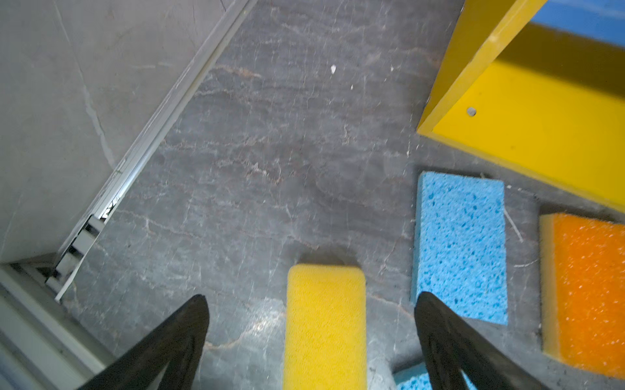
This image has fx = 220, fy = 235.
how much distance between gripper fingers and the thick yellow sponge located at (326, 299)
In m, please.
0.107 metres.

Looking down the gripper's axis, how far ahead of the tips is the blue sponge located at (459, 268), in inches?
3.2 inches.

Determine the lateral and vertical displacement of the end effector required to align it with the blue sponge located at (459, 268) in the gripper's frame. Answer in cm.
Right: 13.6 centimetres / down: 6.4 centimetres.

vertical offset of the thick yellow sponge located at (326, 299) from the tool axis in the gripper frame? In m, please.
Down: 0.082 metres.

